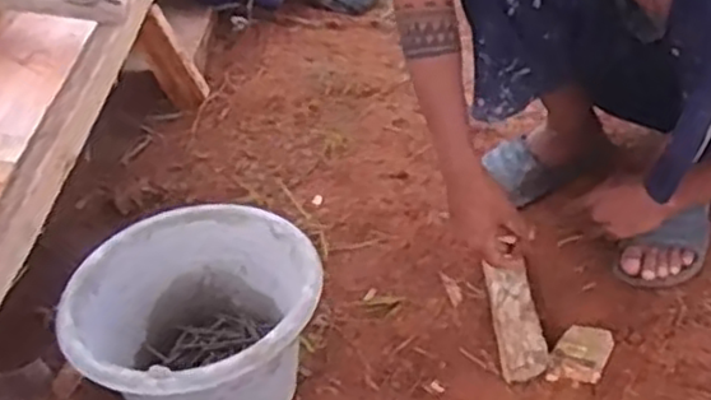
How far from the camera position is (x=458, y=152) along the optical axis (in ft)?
3.289

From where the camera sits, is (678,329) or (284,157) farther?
(284,157)

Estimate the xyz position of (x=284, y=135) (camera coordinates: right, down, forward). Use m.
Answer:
(-0.125, -0.115, 1.499)

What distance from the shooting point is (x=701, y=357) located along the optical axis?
0.966m

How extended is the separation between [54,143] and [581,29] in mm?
677

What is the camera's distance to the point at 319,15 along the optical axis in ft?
6.325

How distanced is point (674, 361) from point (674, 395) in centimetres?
4.9

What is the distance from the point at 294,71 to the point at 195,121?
21.3cm

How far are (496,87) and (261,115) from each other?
573 millimetres

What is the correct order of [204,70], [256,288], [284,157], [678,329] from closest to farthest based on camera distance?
[678,329], [256,288], [284,157], [204,70]

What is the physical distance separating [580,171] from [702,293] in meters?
0.256

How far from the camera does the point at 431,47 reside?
97.6 centimetres

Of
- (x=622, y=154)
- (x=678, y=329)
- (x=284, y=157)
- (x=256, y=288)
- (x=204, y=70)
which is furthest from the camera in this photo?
(x=204, y=70)

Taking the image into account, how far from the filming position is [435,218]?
1287mm

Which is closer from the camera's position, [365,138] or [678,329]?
[678,329]

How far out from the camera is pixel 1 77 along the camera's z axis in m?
1.259

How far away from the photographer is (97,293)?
100.6 cm

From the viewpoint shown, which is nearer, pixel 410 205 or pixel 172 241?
pixel 172 241

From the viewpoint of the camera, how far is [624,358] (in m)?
1.000

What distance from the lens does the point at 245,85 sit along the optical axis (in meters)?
1.603

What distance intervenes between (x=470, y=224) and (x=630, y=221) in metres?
0.240

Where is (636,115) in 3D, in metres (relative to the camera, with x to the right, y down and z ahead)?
(0.413, -0.125, 1.212)

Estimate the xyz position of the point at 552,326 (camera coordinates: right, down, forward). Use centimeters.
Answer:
(26.2, 16.8, 110.2)
